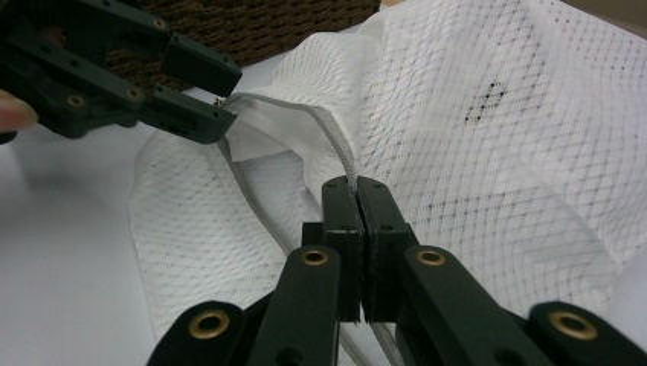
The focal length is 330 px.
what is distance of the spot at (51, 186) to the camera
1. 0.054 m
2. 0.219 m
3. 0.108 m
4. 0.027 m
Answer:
2
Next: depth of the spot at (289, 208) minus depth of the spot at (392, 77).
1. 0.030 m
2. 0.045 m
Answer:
1
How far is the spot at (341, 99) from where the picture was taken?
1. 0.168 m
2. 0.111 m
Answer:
1
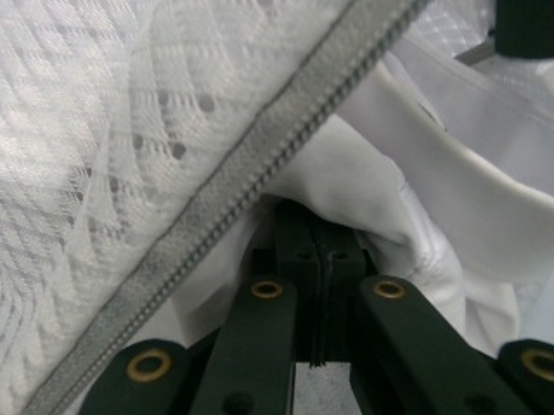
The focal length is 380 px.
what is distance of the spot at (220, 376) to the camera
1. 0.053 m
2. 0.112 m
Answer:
1
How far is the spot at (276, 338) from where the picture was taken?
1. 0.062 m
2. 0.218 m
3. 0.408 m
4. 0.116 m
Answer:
1
